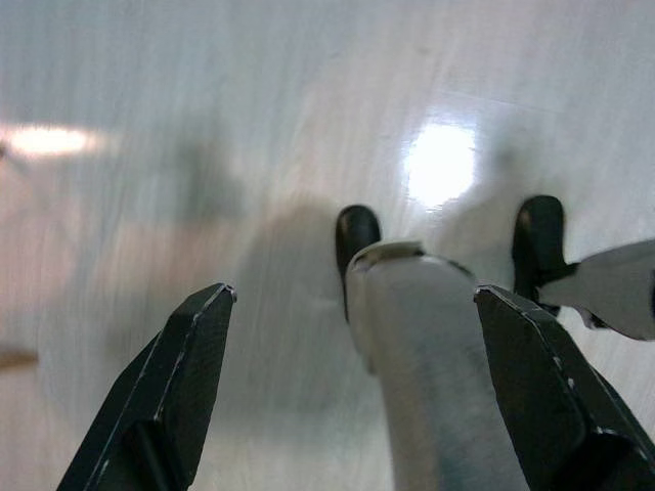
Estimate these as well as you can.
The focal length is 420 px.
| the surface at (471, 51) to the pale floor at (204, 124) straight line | 383 millimetres |
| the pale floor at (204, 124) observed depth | 596 millimetres |
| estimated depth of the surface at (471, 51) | 561 millimetres |
